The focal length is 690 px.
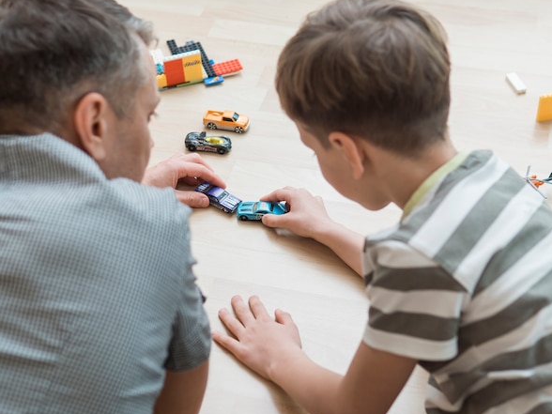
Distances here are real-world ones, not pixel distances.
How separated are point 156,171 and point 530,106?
92cm

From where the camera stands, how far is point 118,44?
0.88m

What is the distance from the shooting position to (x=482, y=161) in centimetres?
89

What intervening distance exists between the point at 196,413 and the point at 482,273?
50 centimetres

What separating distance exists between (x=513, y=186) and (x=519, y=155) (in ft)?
2.41

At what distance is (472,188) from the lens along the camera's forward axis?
0.85 metres

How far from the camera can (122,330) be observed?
739mm

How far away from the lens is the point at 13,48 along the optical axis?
0.81 meters

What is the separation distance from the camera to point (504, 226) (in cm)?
84

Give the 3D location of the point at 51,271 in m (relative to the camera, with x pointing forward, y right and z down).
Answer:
(0.72, -0.23, 0.07)

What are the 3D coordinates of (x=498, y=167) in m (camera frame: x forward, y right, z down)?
(0.90, 0.29, -0.05)

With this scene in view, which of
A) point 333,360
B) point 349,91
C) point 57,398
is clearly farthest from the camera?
point 333,360

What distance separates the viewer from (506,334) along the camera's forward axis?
845 mm

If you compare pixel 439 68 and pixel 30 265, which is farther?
pixel 439 68

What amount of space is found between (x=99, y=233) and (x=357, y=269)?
672 millimetres

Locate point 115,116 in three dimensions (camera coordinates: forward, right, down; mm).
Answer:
(884, -205, -115)

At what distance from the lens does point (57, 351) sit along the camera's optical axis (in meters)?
0.72

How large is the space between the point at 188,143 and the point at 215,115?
0.11 meters

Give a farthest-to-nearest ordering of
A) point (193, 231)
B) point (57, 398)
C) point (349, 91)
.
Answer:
1. point (193, 231)
2. point (349, 91)
3. point (57, 398)

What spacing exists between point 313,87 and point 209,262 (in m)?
0.57

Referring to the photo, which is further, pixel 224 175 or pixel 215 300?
pixel 224 175

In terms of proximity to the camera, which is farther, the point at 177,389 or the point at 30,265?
the point at 177,389

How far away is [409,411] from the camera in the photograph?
1.14 meters
